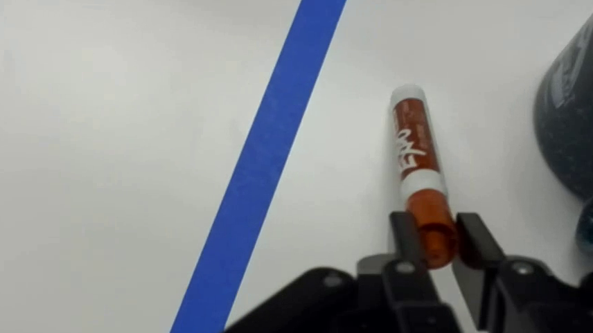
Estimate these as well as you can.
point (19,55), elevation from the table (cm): 0.0
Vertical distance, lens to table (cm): 24.8
